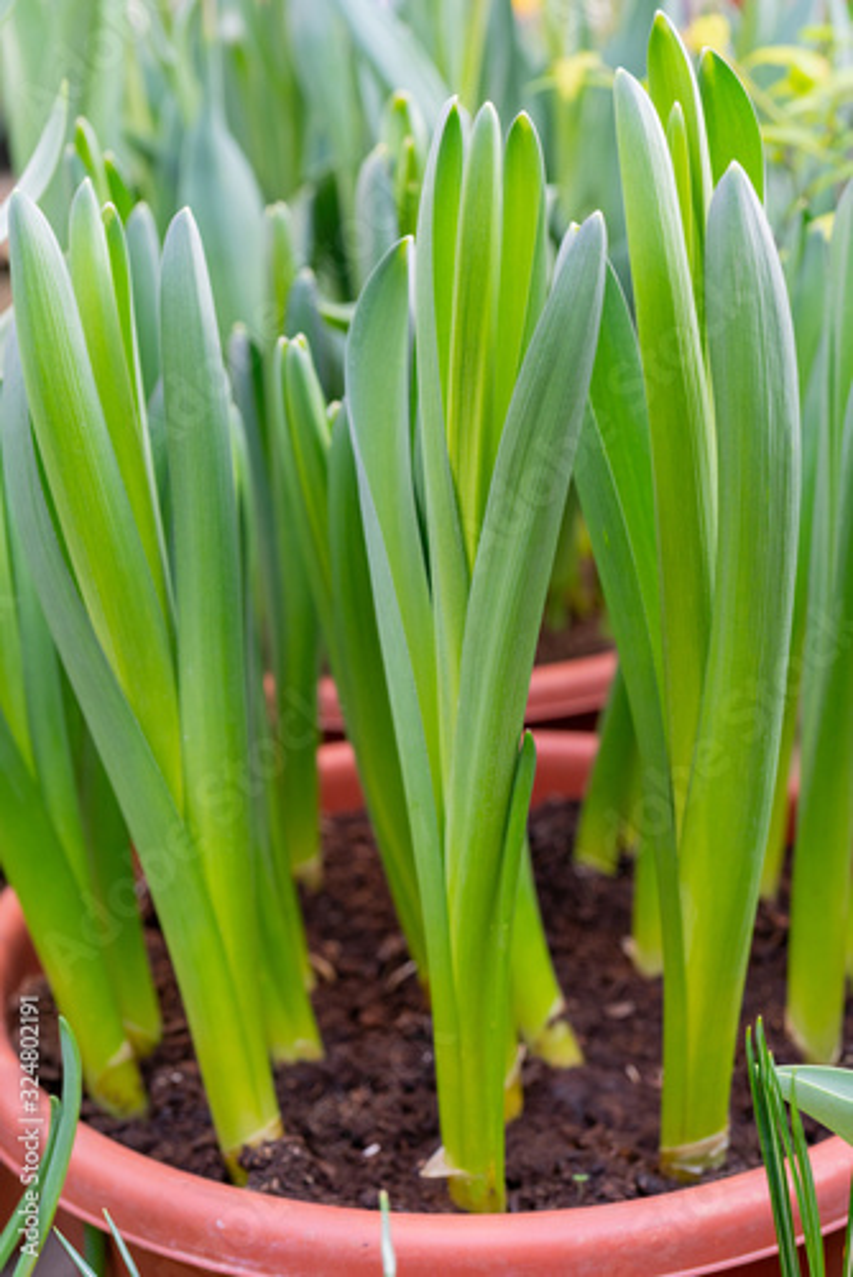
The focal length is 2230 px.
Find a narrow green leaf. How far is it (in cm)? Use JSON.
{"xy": [741, 627], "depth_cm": 49.4}
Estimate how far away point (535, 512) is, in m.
0.470
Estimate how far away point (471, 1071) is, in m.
0.524
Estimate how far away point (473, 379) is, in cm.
49.1
